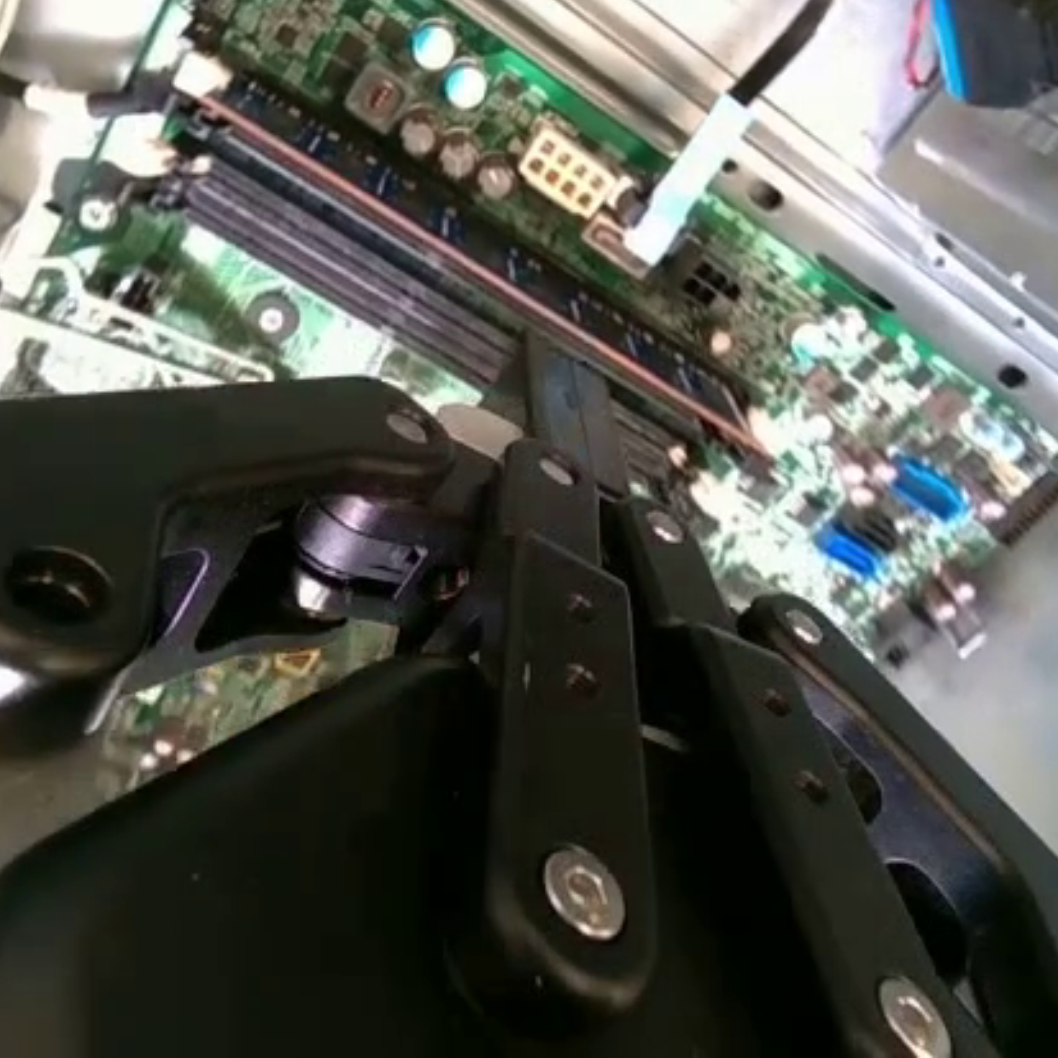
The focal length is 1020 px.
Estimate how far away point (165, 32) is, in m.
0.193
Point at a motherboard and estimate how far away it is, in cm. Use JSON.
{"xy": [365, 188], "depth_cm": 19.4}
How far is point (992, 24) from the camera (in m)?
0.178
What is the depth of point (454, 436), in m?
0.127
